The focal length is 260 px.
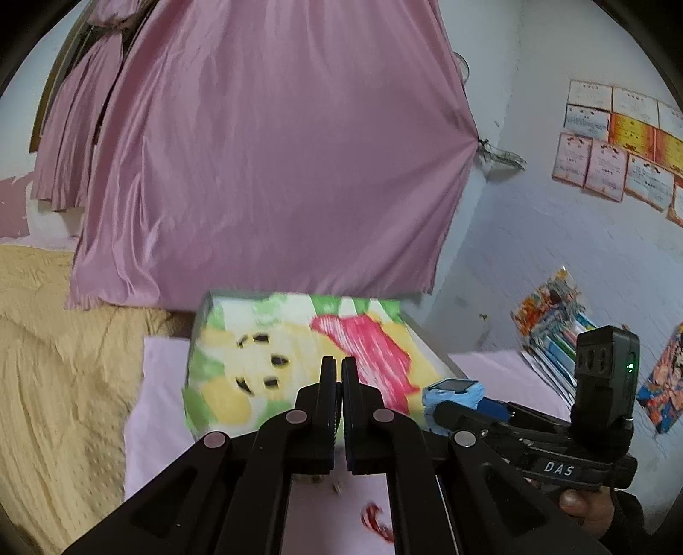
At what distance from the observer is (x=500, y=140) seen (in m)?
1.111

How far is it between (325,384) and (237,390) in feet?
0.639

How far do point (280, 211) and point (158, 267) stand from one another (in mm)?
479

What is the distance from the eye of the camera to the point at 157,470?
14.3 centimetres

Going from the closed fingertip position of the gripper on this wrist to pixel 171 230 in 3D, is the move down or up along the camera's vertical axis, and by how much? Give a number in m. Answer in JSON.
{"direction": "up", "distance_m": 0.256}

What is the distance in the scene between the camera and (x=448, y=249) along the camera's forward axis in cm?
139.4

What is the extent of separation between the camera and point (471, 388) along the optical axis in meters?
0.171

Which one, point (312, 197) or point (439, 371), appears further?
point (312, 197)

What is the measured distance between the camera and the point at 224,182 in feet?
2.573

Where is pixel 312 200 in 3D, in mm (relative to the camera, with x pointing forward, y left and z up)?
(946, 94, 370)

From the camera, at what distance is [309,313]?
0.409 metres

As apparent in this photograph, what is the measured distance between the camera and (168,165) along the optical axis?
651 millimetres

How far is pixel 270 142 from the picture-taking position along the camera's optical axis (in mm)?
789

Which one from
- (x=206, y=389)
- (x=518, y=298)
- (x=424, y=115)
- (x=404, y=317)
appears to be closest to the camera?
(x=206, y=389)

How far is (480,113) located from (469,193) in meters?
0.484

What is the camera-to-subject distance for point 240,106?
26.91 inches

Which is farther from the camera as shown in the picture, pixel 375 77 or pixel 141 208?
pixel 375 77

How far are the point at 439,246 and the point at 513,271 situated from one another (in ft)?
1.357

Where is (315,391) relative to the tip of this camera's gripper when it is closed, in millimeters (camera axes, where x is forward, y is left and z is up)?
(-31, 9, -2)

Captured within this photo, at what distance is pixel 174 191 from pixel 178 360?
70.7cm

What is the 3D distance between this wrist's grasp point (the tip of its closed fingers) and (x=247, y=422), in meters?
0.151

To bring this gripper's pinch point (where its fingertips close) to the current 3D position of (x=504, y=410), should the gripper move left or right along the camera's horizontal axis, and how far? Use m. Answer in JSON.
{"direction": "right", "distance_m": 0.144}

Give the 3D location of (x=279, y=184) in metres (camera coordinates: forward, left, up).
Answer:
(0.872, 0.208, 0.410)

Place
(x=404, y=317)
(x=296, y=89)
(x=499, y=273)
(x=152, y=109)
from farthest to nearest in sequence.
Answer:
1. (x=499, y=273)
2. (x=296, y=89)
3. (x=152, y=109)
4. (x=404, y=317)

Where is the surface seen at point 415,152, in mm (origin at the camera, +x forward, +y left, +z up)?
(973, -335, 627)

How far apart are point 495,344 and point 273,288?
109.6cm
